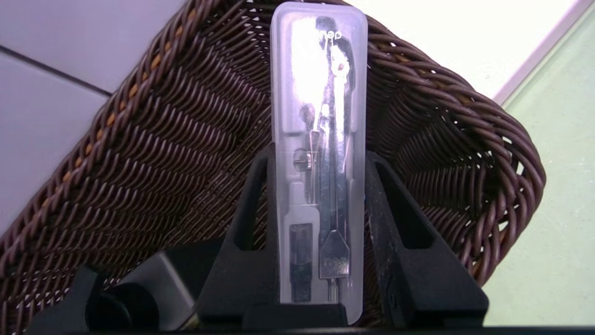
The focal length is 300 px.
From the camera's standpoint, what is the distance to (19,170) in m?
0.157

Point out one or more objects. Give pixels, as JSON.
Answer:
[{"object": "flat clear-grey long case", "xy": [320, 186]}]

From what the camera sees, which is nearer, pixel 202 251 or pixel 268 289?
pixel 268 289

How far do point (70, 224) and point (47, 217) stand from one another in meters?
0.017

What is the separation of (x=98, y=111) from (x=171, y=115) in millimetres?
39

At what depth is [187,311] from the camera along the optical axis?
0.432 feet

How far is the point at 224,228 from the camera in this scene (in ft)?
0.805

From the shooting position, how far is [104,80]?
0.160 metres

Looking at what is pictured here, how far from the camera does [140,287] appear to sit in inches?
5.34

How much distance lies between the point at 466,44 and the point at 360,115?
148mm

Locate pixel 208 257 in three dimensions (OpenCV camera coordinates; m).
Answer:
(-0.048, 0.048, 0.164)

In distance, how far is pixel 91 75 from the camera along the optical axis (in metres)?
0.153

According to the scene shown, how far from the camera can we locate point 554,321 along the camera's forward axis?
0.191 metres

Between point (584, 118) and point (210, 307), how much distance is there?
259 mm

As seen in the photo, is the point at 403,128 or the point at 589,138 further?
the point at 589,138

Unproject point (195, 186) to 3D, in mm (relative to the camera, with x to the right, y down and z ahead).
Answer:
(-84, 14, 247)

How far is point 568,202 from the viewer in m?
0.197

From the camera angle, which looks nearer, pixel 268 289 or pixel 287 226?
pixel 268 289
